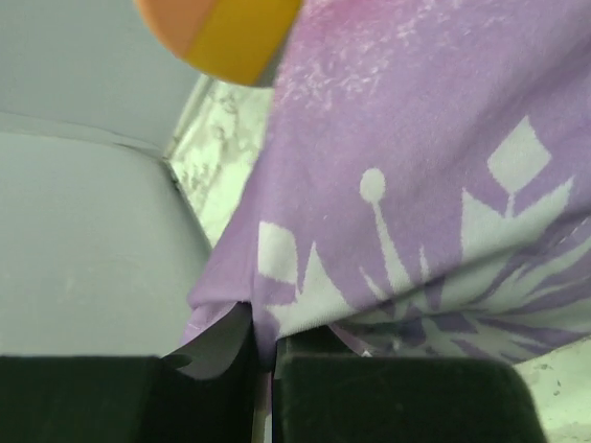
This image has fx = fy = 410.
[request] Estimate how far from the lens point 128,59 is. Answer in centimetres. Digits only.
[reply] 57.0
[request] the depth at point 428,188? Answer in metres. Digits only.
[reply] 0.106
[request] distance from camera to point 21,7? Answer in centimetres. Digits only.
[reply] 46.7
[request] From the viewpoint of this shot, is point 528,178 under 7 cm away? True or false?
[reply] false
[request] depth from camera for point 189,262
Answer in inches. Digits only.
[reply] 23.3
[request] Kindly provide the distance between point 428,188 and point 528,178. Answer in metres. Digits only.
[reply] 0.025
